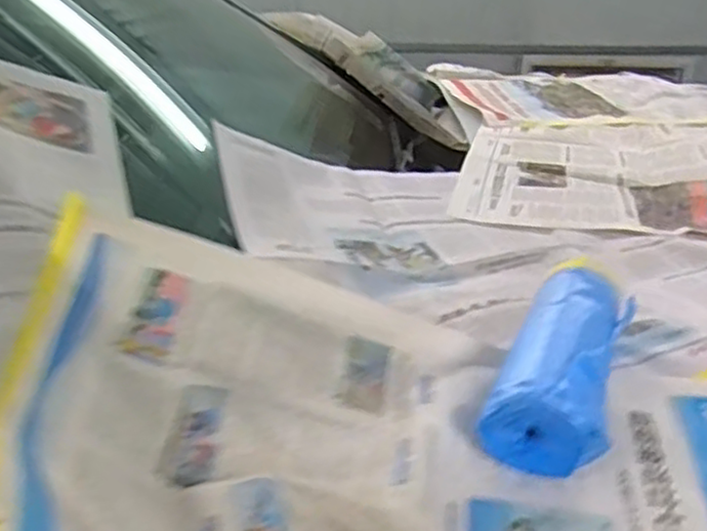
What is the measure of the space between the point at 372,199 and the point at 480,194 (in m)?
0.154

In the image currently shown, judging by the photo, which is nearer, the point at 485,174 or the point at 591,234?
the point at 591,234

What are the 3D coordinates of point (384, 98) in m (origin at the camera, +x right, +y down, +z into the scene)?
(0.054, -0.287, 1.247)

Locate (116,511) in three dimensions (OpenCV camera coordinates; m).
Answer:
(-0.139, 0.144, 0.426)

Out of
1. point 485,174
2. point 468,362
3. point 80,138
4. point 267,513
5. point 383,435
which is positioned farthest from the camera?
point 485,174

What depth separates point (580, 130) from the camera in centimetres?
125.4

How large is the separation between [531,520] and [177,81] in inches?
59.60

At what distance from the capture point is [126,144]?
1.785 metres

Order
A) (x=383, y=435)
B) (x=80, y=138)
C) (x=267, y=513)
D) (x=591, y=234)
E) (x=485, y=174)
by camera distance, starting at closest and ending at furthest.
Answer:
(x=267, y=513) < (x=383, y=435) < (x=80, y=138) < (x=591, y=234) < (x=485, y=174)

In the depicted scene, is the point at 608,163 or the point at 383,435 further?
the point at 608,163

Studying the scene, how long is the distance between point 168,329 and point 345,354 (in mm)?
136

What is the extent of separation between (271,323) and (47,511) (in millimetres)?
205

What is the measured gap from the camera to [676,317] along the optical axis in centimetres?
67.4

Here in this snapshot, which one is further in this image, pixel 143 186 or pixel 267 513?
pixel 143 186

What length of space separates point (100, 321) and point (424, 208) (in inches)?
19.46

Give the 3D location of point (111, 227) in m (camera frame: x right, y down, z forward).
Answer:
(-0.186, -0.030, 0.557)

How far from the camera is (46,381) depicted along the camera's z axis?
0.467 m

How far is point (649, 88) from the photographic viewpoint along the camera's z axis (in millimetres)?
1485

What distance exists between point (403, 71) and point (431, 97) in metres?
0.085

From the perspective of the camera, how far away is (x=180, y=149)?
5.987 feet

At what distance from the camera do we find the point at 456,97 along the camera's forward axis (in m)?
1.418

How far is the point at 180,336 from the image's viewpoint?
0.543 meters

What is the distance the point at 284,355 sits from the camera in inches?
21.36
